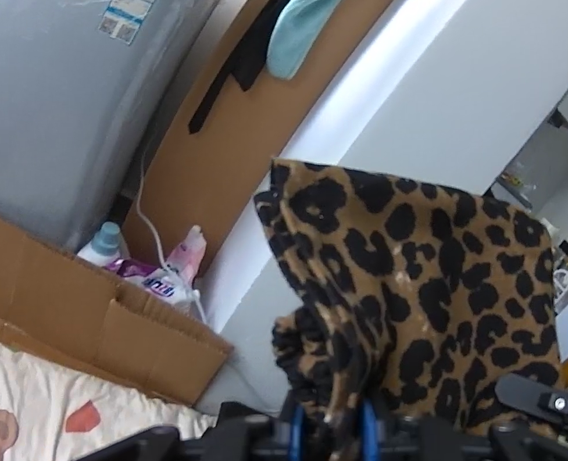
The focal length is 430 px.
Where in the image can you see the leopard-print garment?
(422, 283)

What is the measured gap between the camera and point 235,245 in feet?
2.945

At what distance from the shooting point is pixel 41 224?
70.2cm

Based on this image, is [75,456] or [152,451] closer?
[152,451]

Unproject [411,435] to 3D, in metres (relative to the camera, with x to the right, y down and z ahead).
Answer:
(0.030, 0.049, 0.091)

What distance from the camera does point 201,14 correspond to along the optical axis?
77.9 cm

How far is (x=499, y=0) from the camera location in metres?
0.515

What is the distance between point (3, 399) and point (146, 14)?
0.650 m

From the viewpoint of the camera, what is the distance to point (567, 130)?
2.577 meters

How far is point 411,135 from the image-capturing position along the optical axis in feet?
2.027

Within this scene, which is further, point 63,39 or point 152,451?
point 63,39

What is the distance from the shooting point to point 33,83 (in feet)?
1.977

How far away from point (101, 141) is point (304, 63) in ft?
1.443

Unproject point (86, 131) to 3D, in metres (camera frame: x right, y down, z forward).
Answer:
(-0.333, -0.173, 0.654)

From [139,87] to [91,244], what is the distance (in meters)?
0.291

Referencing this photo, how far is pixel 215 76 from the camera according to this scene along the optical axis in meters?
0.895

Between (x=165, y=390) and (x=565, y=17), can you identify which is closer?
(x=565, y=17)

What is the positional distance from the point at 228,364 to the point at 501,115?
2.104 ft
